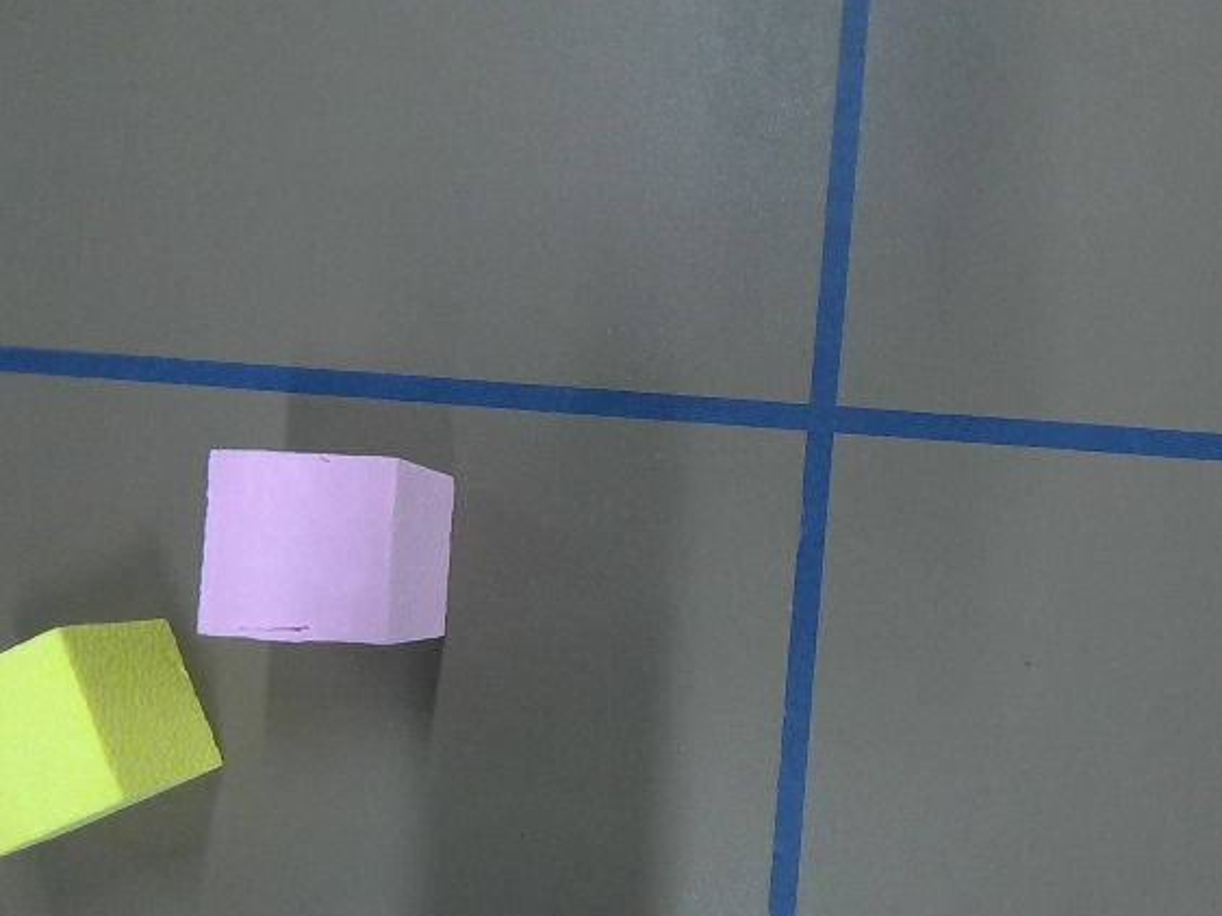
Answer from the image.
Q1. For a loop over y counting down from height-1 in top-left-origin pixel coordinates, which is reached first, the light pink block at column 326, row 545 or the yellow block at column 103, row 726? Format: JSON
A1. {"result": "the yellow block"}

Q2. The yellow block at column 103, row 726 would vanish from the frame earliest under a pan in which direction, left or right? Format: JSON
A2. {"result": "right"}

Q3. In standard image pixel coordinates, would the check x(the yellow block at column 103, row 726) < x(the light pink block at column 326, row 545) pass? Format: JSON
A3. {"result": "yes"}

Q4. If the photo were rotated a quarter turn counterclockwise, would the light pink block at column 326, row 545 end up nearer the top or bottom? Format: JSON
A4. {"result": "bottom"}

